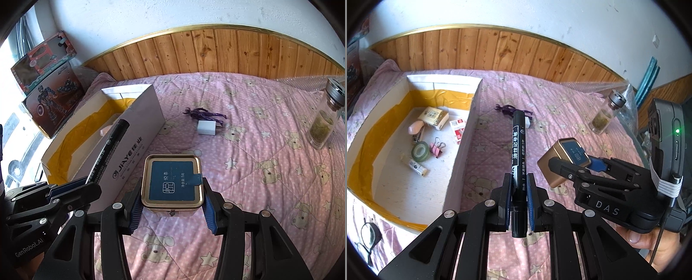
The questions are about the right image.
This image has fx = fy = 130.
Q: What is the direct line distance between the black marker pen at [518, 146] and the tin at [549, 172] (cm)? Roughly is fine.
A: 7 centimetres
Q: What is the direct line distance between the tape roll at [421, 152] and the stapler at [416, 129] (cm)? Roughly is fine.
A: 6 centimetres
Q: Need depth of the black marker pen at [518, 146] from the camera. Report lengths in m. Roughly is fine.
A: 0.13 metres
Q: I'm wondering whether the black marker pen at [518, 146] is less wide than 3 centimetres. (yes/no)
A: yes
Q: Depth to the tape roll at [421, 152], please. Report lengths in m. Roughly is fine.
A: 0.24 metres
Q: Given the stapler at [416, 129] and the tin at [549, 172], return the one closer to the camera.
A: the tin
